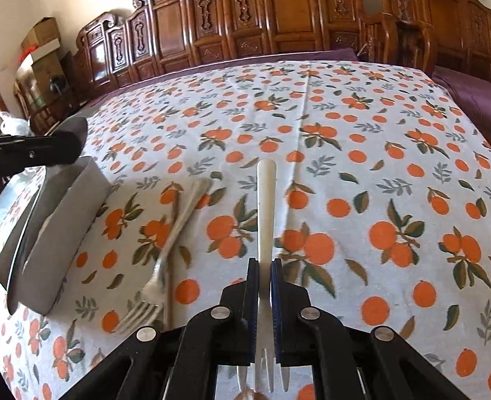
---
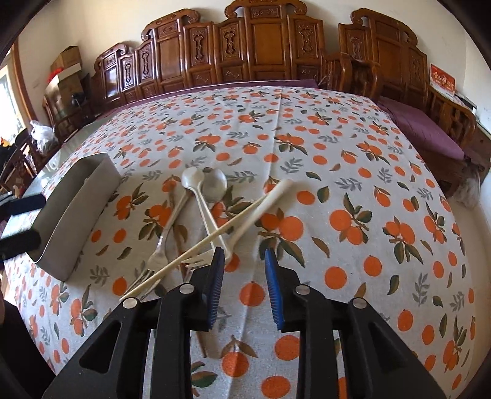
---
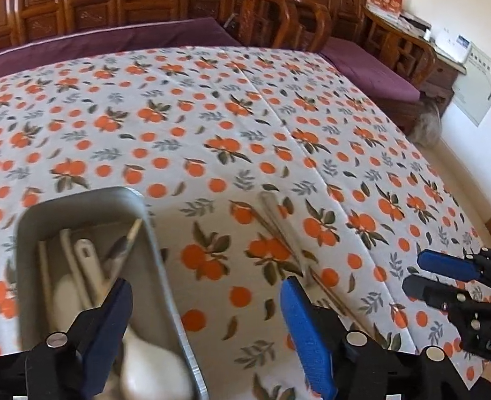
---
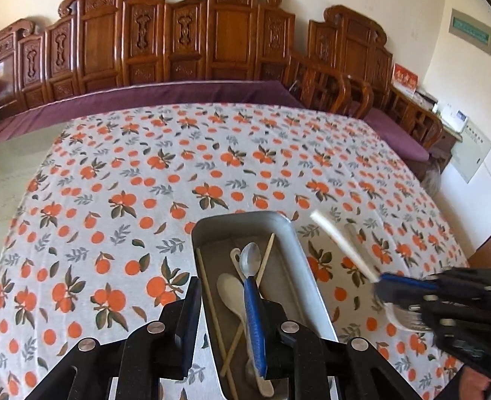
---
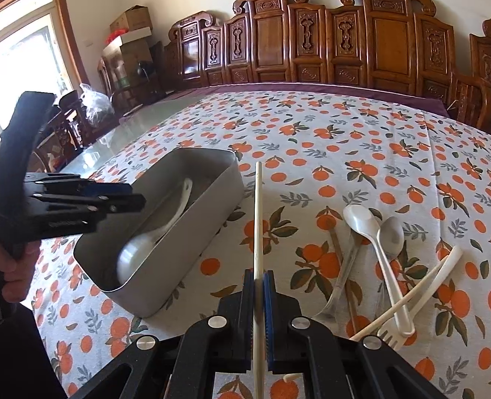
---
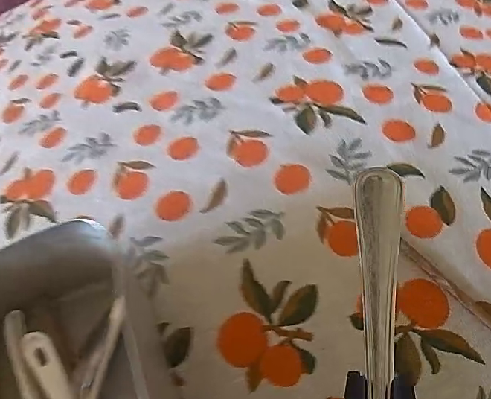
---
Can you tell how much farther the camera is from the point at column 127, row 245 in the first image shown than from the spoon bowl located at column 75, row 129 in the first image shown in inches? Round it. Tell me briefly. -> By about 3 inches.
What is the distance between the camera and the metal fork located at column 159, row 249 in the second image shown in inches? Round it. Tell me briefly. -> About 7 inches from the camera.
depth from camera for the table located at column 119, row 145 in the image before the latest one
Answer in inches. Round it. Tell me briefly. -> 24 inches.
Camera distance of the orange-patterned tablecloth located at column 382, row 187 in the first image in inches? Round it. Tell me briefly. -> Its depth is about 8 inches.
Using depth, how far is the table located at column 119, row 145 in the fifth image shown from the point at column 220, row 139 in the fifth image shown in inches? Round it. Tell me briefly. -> It's about 15 inches.
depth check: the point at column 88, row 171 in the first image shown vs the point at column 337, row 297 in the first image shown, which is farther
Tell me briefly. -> The point at column 88, row 171 in the first image shown, it's more distant.
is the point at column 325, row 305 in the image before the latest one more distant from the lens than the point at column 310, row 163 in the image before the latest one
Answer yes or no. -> no
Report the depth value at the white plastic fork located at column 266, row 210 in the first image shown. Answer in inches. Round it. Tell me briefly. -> Somewhere near 5 inches.
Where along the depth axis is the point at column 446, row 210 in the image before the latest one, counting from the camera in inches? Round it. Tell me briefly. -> 8 inches from the camera.
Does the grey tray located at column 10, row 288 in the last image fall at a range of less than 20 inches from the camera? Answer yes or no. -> yes
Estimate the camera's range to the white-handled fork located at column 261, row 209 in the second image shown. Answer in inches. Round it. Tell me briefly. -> Roughly 8 inches from the viewpoint.
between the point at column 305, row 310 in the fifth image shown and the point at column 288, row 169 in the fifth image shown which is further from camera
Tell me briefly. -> The point at column 288, row 169 in the fifth image shown, it's more distant.
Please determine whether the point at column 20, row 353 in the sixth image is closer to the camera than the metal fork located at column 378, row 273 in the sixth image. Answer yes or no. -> no
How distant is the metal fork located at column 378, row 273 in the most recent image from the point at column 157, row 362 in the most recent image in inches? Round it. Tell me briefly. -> 4 inches
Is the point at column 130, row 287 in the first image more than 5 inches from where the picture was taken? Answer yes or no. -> yes
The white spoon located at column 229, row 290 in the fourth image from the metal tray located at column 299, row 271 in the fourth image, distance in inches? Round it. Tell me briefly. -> Somewhere around 3 inches.
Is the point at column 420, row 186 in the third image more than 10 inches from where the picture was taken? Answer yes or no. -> yes
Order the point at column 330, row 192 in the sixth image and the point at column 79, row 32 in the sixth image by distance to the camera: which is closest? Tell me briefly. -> The point at column 330, row 192 in the sixth image sits closer.
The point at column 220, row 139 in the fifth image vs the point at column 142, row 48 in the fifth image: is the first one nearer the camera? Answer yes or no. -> yes
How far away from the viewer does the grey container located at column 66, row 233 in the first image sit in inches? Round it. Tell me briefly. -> About 8 inches from the camera.
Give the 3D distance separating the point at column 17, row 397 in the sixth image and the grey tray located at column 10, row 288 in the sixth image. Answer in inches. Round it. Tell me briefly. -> Estimated: 2 inches.
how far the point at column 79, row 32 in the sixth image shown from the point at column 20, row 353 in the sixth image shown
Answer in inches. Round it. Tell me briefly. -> About 13 inches apart.
